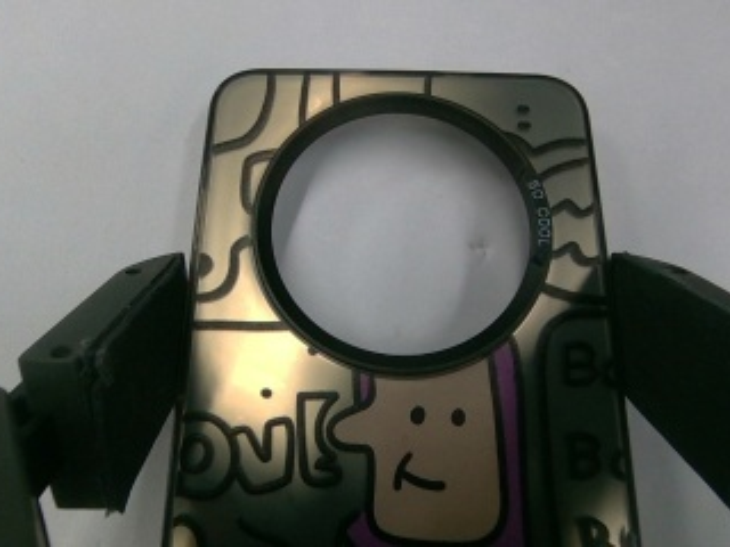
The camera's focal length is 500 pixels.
Q: Please identify which of the point at column 359, row 23 and the flat bronze plate at column 395, row 456 is nearest the camera.
A: The flat bronze plate at column 395, row 456
Q: Please identify which of the point at column 487, row 99 and the point at column 115, row 112 is nearest the camera.
A: The point at column 487, row 99
Q: what depth is the point at column 614, row 270 at
Round it.
A: 9 centimeters
Q: Tell me the distance between the camera and the point at column 261, row 203. Round it.
A: 9 centimeters
